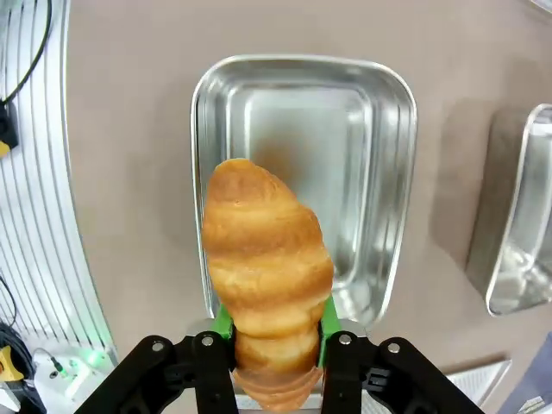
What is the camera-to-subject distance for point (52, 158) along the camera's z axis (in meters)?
0.354

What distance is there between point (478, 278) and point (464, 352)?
0.147 m

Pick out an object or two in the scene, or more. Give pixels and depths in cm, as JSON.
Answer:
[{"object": "croissant", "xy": [265, 267], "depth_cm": 10.2}]

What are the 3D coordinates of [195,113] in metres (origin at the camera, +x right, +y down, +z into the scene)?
(-0.044, -0.054, 0.160)

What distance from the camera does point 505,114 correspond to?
0.656 ft

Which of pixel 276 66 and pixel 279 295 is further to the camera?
pixel 276 66

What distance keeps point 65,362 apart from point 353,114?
2.084 feet

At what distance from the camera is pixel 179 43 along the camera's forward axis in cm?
19.5

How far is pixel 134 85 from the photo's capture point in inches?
8.03

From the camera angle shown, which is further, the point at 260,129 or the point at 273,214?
the point at 260,129

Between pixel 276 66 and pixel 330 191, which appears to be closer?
pixel 276 66

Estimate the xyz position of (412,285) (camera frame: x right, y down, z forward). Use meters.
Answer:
(0.128, 0.067, 0.269)

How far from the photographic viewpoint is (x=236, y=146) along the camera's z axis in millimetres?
217

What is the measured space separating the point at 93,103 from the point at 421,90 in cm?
25.6

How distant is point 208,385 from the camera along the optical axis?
0.254 feet

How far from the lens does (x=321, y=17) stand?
0.626 feet

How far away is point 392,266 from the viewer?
197mm

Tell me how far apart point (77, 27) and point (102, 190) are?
0.463 feet
